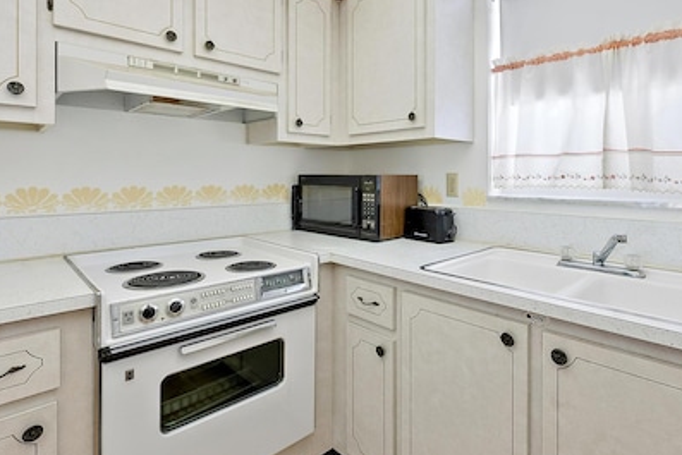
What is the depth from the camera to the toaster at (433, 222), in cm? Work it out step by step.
Edge pixels: (403, 226), (456, 226)
True span parallel to the image plane: about 24.8 cm
Span in pixels = 456 - 403 = 53 px
Focal length: about 410 px
Distance from the camera = focal length * true span / span in pixels = 410 * 24.8 / 53 = 191.8 cm
